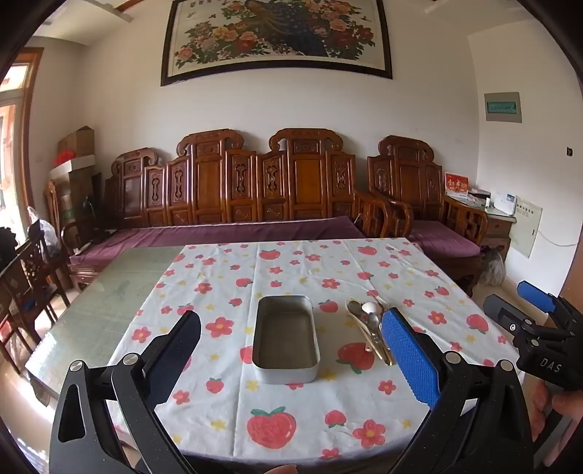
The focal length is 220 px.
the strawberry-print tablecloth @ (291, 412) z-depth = 12 in
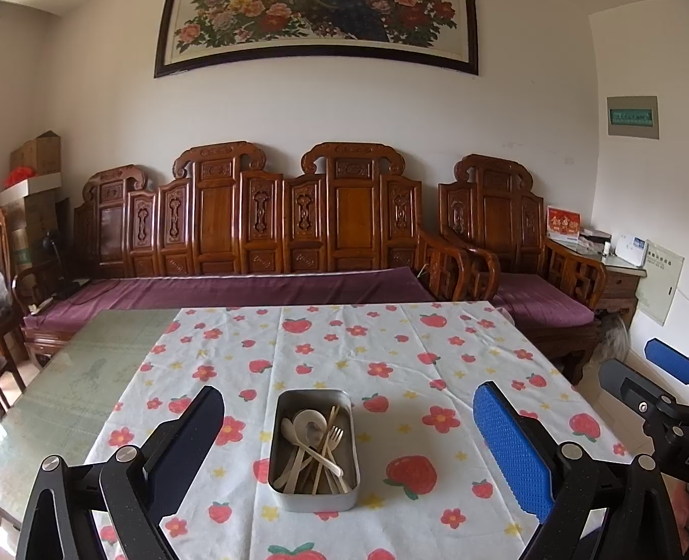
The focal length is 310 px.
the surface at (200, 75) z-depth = 51 in
